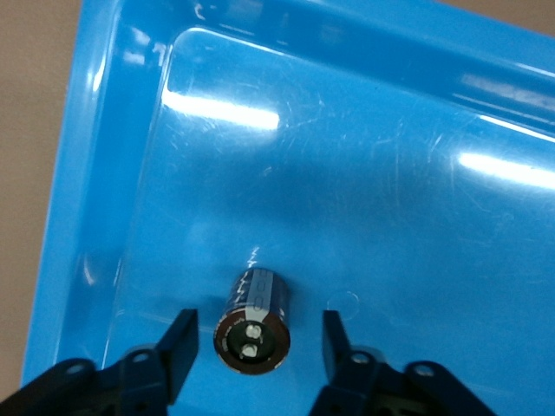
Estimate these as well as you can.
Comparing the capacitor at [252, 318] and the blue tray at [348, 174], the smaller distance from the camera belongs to the capacitor.
